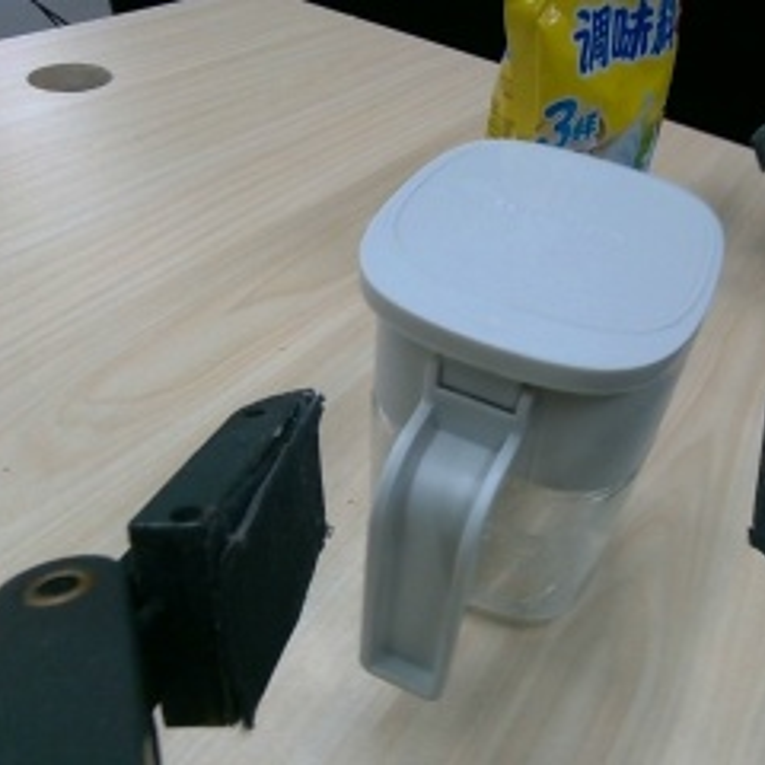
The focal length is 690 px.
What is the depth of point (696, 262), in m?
0.150
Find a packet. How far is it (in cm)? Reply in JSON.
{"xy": [588, 62], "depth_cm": 24.5}
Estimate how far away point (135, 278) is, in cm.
30.1
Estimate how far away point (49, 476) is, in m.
0.222
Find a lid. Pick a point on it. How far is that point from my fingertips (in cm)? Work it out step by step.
Where the fingertips would meet: at (546, 428), depth ≈ 11.4 cm
Lid: at (540, 253), depth ≈ 14.5 cm
Ahead = object depth - fingertip depth = 14.5 - 11.4 = 3.1 cm
Right of the fingertips ≈ 0.1 cm
Down from the fingertips ≈ -3.5 cm
Distance = √(ahead² + right² + down²) = √(3.1² + 0.1² + (-3.5)²) = 4.7 cm
